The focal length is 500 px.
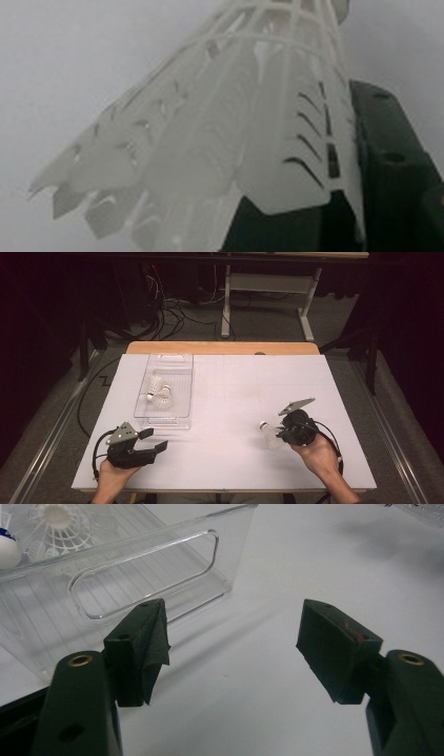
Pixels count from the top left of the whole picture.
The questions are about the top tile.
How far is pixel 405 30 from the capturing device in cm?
16.2

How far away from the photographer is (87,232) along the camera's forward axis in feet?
0.548

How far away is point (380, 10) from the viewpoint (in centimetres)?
16.5

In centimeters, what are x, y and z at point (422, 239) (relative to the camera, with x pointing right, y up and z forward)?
(2.9, -1.6, 6.9)

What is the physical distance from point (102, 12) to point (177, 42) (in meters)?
0.029

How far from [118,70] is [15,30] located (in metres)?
0.040

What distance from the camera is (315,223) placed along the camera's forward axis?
0.072m

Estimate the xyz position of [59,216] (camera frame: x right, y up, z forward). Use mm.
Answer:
(-49, -28, 167)

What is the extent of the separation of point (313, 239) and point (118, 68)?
0.123m

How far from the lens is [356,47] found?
164mm

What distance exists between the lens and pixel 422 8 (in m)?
0.163

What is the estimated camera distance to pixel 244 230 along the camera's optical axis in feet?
0.234

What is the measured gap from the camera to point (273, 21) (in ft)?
0.273

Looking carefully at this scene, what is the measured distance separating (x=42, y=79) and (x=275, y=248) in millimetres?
135

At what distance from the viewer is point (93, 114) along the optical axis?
0.572 feet

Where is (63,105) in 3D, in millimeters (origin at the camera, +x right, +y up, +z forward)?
(-51, 7, 177)
